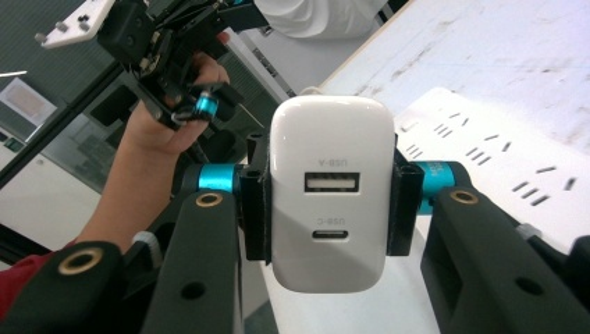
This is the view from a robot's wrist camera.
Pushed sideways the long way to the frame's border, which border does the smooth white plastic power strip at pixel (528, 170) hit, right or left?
Left.

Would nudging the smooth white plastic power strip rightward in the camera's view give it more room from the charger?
Yes.

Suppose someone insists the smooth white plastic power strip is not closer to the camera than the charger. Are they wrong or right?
Right.

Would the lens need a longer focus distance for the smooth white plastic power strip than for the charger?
Yes.

